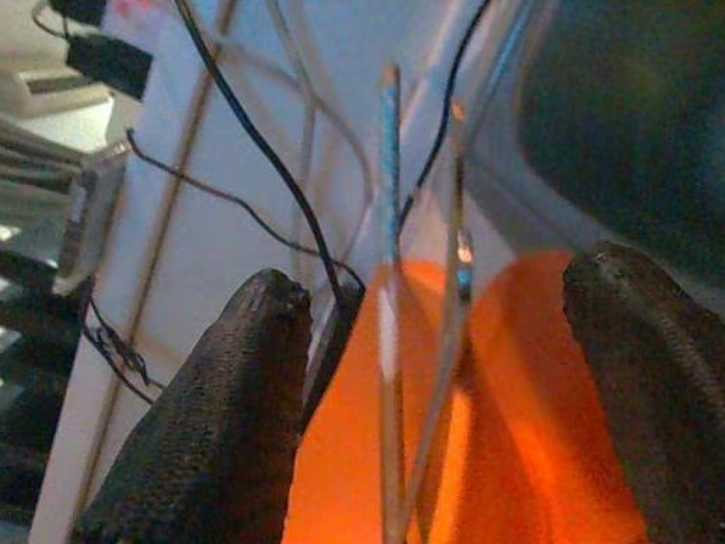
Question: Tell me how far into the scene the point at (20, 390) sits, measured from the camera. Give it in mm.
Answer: I'd estimate 674 millimeters.

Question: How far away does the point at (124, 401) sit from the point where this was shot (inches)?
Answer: That's 22.0 inches.

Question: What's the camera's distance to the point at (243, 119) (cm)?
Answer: The point at (243, 119) sits about 38.9 centimeters away.

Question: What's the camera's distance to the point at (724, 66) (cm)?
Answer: Roughly 35.8 centimeters from the viewpoint.

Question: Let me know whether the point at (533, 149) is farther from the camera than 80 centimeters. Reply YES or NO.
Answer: NO

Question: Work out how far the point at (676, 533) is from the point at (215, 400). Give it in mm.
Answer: Roughly 59 millimeters in a straight line.

